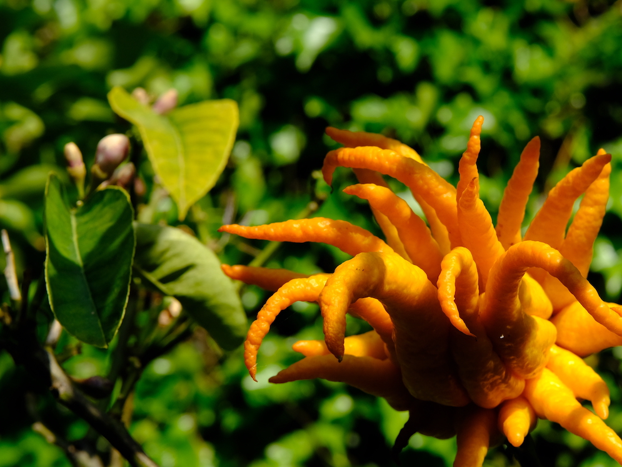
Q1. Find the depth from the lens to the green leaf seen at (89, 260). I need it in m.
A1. 0.309

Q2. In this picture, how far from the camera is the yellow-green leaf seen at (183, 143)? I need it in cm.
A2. 36.9

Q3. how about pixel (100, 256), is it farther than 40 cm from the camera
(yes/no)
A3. no

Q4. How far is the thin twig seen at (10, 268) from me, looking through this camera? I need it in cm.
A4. 32.9

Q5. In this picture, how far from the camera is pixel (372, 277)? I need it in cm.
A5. 25.4

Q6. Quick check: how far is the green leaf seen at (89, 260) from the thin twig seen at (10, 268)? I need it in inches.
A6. 1.6

